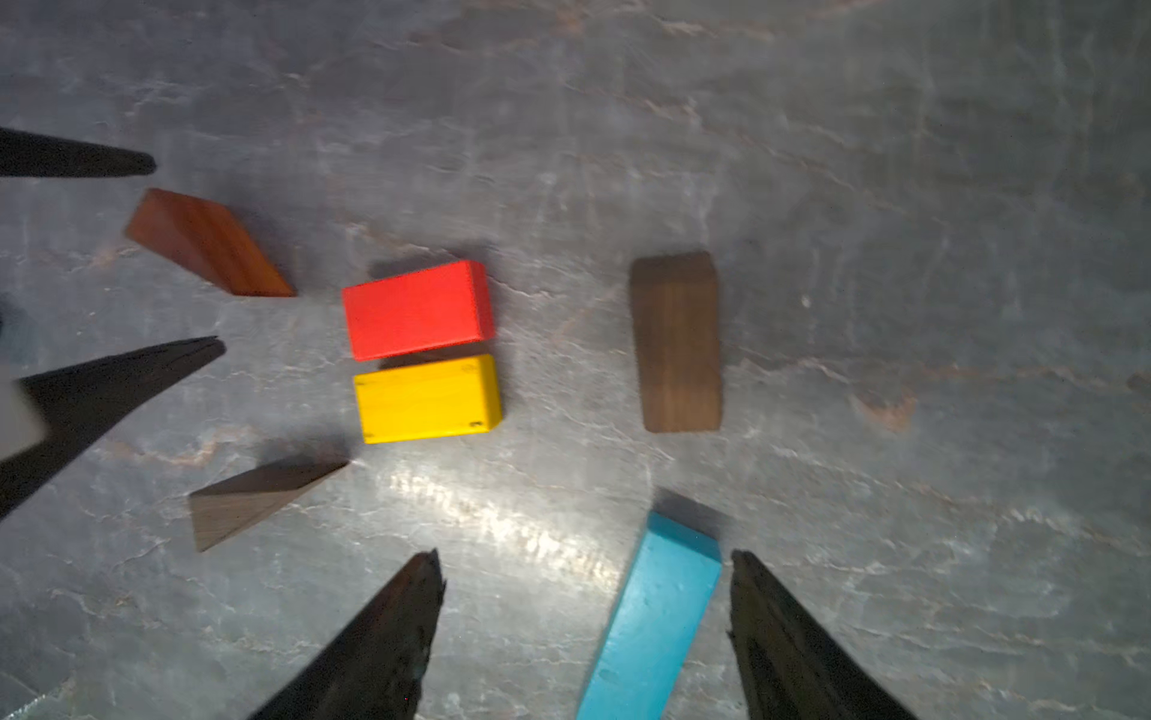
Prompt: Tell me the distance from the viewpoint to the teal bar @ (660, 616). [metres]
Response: 0.152 metres

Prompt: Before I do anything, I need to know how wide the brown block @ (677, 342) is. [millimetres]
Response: 29 millimetres

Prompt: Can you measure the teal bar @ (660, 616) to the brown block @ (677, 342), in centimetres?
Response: 9.6 centimetres

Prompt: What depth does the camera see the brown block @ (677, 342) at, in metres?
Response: 0.142 metres

